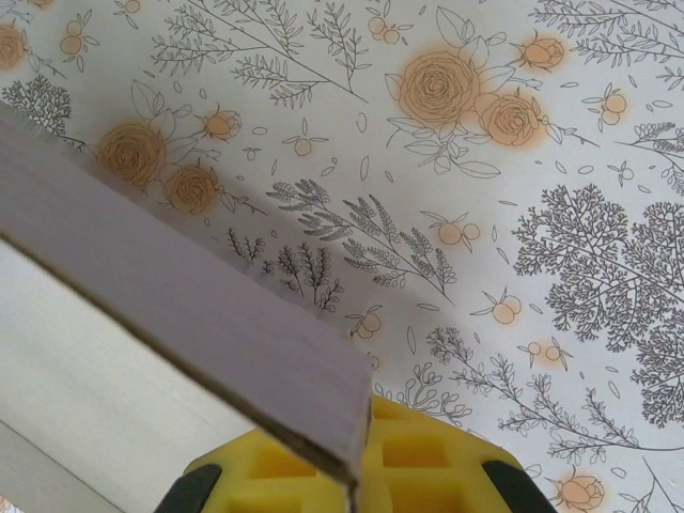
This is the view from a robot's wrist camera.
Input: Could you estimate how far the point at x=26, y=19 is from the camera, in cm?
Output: 24.4 centimetres
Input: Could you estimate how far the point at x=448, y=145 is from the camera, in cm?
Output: 21.7 centimetres
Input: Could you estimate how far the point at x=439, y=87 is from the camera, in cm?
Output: 21.9 centimetres
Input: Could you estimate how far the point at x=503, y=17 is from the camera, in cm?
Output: 21.9 centimetres
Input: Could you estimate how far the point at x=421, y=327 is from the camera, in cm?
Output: 21.1 centimetres
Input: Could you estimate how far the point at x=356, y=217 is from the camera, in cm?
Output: 21.8 centimetres
